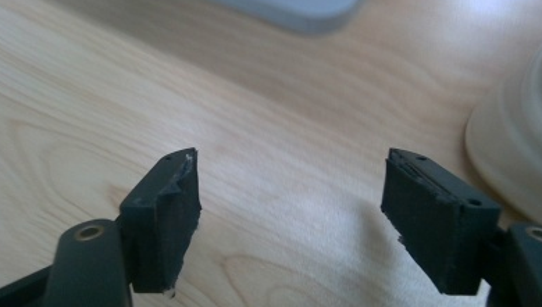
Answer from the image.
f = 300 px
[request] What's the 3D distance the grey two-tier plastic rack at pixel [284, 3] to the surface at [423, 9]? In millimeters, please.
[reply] approximately 80 mm
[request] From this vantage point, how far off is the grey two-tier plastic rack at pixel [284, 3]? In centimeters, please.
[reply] approximately 16.4 cm
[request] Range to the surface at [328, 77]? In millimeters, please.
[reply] approximately 150 mm
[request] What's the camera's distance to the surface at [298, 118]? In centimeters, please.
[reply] approximately 13.8 cm
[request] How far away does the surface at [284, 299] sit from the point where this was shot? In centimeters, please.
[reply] approximately 10.2 cm
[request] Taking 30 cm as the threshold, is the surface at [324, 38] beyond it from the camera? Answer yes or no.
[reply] no
